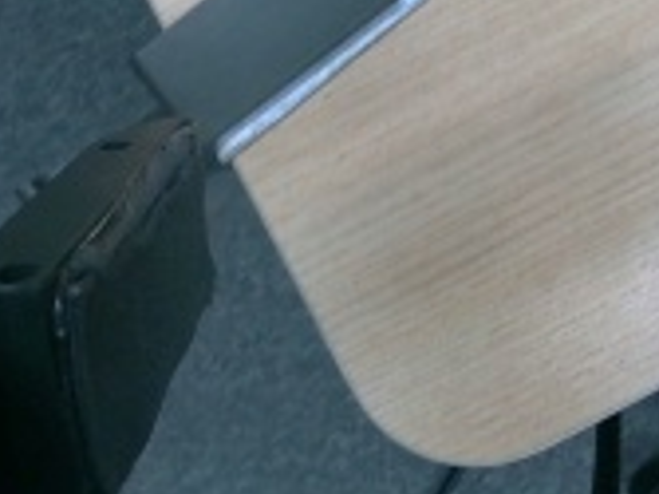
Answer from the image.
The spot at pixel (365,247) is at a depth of 15.5 centimeters.
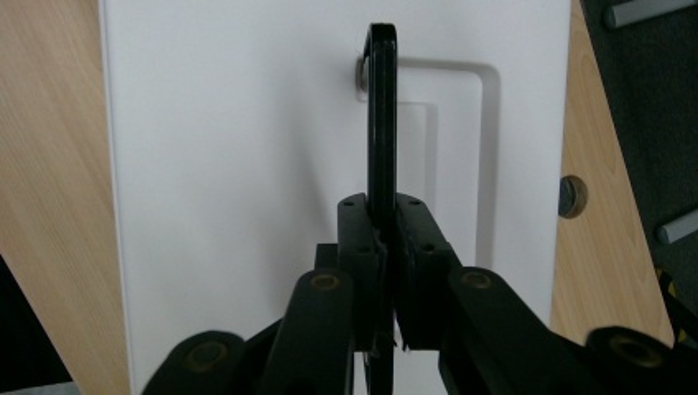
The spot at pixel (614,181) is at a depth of 41.5 centimeters.
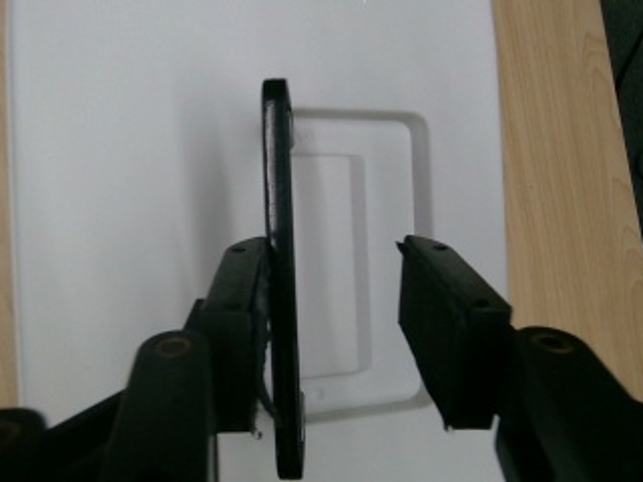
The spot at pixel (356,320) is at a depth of 16.3 centimeters.
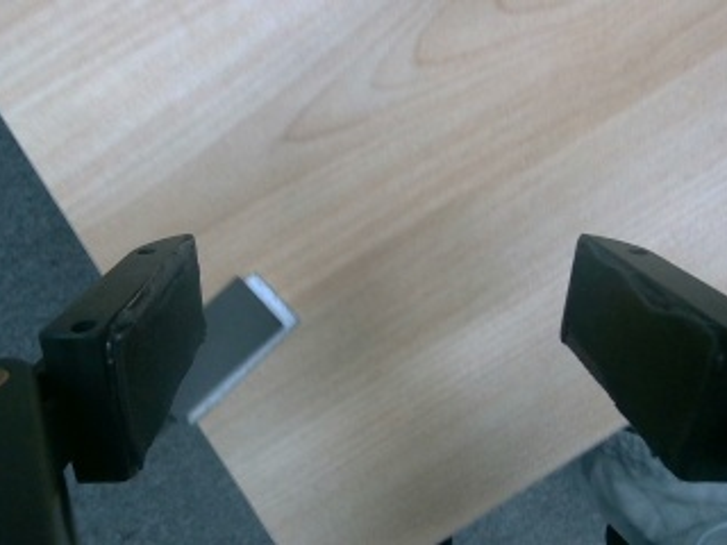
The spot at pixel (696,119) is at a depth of 15.4 centimeters.
